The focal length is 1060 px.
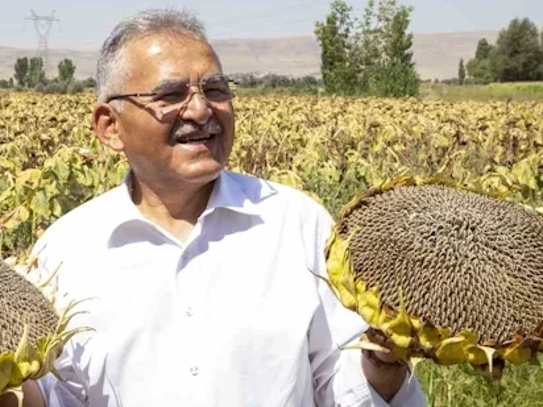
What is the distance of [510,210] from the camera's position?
7.04 ft

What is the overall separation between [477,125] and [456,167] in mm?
7136

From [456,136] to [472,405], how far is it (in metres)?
8.84

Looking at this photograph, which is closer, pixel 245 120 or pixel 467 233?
pixel 467 233

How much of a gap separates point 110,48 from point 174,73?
0.25 meters

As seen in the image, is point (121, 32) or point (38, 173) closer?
point (121, 32)

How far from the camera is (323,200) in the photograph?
8.27m

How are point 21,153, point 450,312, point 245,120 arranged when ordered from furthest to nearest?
point 245,120
point 21,153
point 450,312

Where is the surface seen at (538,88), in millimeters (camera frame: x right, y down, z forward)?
(14537, -6281, 58935)

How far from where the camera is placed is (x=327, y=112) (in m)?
23.3

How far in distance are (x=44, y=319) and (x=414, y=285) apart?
71 centimetres

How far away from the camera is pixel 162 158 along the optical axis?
2593 mm

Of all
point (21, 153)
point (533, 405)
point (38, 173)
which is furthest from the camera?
point (21, 153)

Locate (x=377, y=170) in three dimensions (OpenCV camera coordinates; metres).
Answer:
(0.93, -0.29, 9.44)

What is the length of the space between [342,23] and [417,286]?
6105 centimetres

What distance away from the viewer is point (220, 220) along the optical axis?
102 inches

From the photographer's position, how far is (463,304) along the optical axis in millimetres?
1952

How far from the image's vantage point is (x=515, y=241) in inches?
80.1

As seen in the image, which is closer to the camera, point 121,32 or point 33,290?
point 33,290

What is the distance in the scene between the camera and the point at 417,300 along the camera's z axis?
77.2 inches

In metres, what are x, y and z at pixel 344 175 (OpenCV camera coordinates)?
(0.63, -0.24, 9.17)

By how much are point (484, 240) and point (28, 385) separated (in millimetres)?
990

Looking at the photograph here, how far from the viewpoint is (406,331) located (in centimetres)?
195
